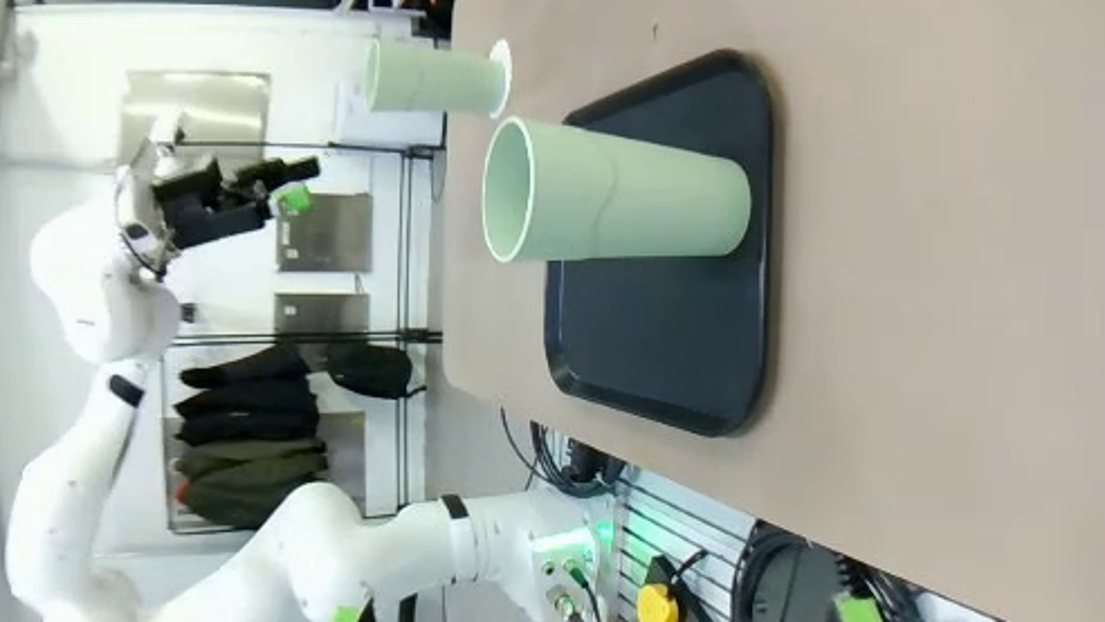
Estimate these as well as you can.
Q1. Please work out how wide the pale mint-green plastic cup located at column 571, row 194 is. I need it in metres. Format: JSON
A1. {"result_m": 0.073}

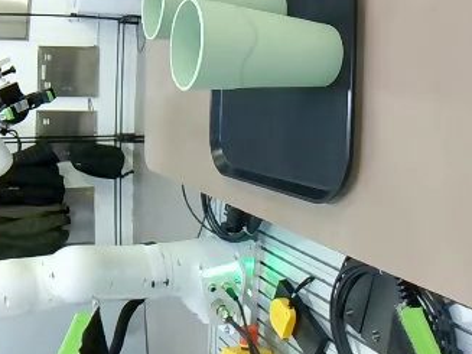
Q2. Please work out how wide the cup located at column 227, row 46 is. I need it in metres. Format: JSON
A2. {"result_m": 0.073}

